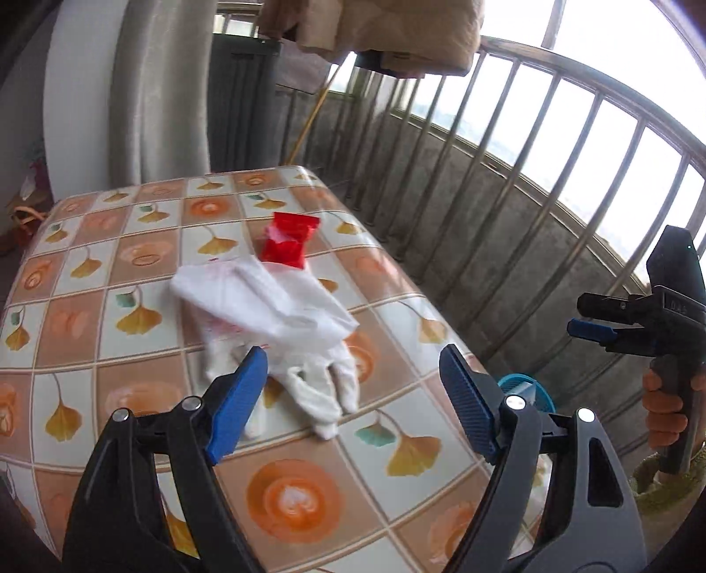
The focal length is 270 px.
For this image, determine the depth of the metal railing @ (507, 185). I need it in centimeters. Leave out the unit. 70.2
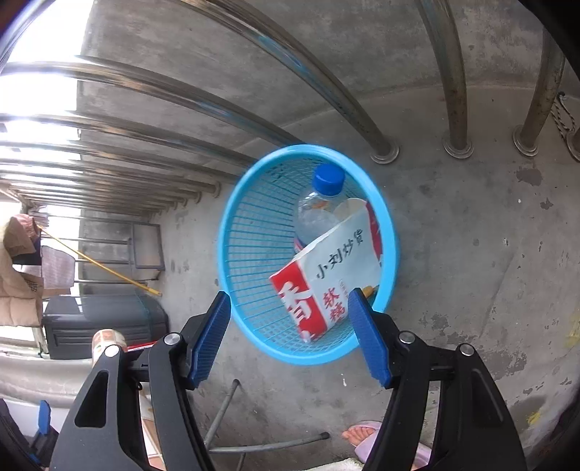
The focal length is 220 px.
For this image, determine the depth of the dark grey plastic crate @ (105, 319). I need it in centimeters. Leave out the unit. 80.8
